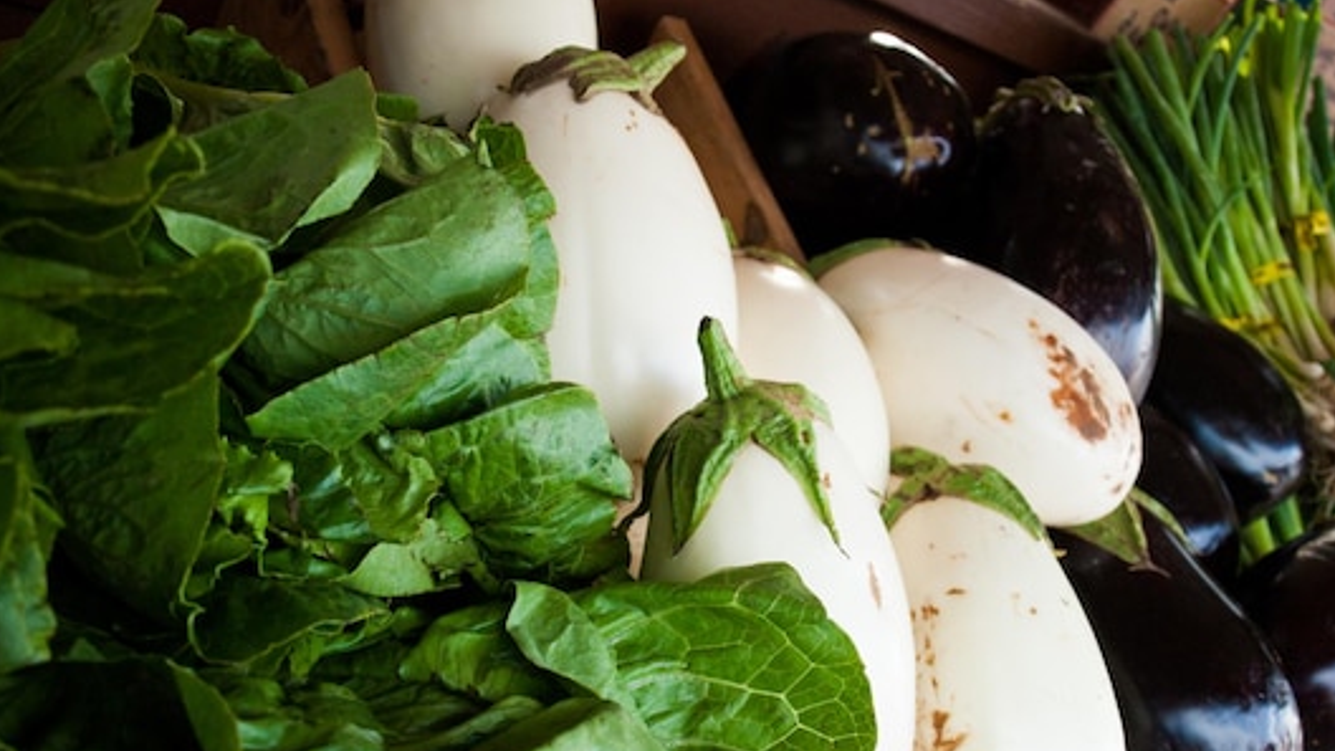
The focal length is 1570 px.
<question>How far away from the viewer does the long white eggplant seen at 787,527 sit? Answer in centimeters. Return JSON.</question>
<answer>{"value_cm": 54.7}</answer>
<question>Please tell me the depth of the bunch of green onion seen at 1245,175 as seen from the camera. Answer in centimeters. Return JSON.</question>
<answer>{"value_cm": 109.5}</answer>
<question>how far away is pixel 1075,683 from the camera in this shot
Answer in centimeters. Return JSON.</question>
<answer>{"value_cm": 63.9}</answer>
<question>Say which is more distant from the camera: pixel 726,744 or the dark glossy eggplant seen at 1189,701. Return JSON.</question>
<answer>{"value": "dark glossy eggplant seen at 1189,701"}</answer>
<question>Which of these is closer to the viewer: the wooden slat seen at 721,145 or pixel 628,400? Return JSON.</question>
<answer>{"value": "pixel 628,400"}</answer>
